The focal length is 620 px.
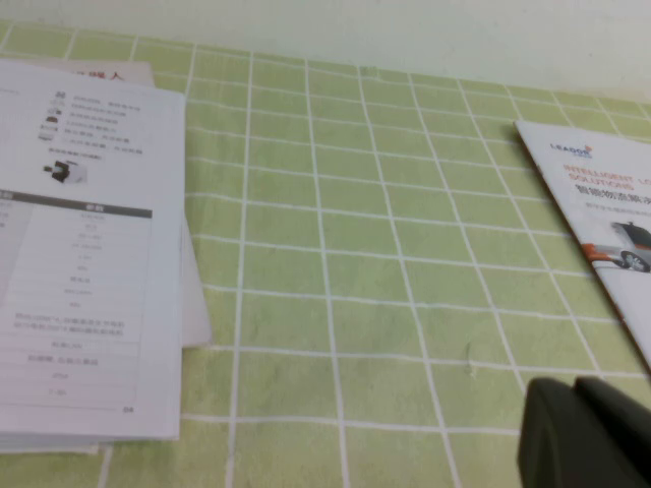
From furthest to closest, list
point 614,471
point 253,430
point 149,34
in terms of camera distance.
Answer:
point 149,34, point 253,430, point 614,471

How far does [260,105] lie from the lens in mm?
499

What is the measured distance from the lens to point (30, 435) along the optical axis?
243 mm

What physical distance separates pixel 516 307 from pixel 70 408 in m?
0.252

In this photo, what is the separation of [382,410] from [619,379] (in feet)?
0.471

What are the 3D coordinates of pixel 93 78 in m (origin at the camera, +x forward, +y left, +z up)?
(0.448, 0.166, 0.129)

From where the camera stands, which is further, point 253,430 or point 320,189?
point 320,189

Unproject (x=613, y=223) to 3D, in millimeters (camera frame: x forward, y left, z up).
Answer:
(462, -215, 26)

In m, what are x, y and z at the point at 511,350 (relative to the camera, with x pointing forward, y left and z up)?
(0.346, -0.104, -0.051)

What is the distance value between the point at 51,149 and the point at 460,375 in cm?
27.1

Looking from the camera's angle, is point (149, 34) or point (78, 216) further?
point (149, 34)

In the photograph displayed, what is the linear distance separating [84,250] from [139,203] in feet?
0.167

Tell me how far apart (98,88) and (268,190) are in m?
0.145

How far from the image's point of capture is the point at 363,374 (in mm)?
312

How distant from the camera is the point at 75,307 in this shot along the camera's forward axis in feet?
0.949

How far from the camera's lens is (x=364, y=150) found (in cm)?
47.8

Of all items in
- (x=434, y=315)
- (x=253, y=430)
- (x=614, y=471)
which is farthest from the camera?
(x=434, y=315)

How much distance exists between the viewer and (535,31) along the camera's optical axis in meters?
0.599

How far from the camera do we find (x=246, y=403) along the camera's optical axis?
286mm

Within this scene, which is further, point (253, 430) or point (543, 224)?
point (543, 224)

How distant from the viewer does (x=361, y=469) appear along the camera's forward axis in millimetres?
272

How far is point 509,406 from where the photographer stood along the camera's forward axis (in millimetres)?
315

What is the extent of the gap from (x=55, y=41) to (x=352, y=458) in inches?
16.93
